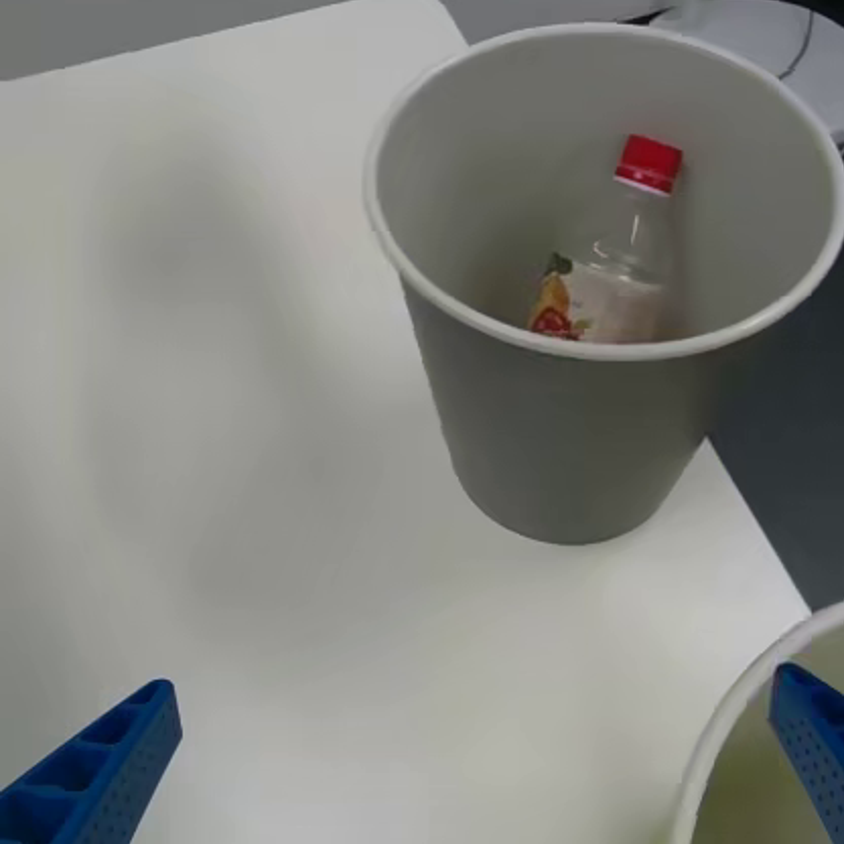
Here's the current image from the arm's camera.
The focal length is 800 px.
### If the red cap at x=644, y=163 were shoved to the left across the picture, would it head toward the middle or the edge?
[1] the edge
[2] the middle
[2] the middle

### Does a rightward nudge carry the red cap at x=644, y=163 away from the centre or toward the centre of the image?
[1] away from the centre
[2] toward the centre
[1] away from the centre

